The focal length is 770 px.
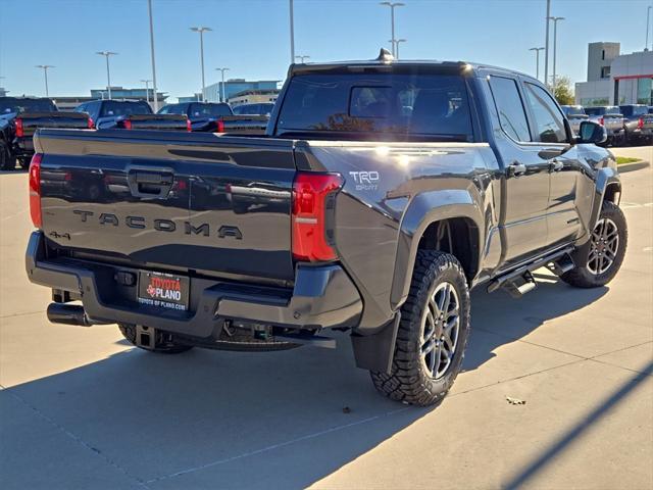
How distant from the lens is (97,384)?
4.87 metres

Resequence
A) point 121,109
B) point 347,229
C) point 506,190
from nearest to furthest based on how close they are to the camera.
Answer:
point 347,229, point 506,190, point 121,109

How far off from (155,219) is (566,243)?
4.05 metres

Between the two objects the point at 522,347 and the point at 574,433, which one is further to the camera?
the point at 522,347

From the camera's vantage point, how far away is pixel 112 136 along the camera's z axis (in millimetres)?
4000

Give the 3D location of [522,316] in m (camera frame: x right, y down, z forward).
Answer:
(1.65, 0.60, 6.50)

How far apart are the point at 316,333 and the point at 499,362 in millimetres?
1948

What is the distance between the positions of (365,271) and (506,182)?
6.22 feet

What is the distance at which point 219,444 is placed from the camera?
3.98m

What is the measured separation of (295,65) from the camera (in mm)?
5871

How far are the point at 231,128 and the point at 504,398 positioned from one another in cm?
1793

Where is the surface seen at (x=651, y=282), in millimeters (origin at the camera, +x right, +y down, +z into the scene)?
(3247, 372, 7719)

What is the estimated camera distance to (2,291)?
7.22 metres

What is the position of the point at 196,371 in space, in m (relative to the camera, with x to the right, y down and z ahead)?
(-0.87, 0.84, 5.16)

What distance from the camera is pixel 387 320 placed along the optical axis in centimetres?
397

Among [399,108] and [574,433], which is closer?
[574,433]

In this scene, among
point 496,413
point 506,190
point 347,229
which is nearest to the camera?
point 347,229

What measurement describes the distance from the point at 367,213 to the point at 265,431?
1.33m

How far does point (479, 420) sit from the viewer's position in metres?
4.32

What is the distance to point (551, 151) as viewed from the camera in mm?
6059

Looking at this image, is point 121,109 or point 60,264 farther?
point 121,109

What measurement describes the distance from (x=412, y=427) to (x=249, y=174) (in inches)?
66.5

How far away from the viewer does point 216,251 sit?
3.75m
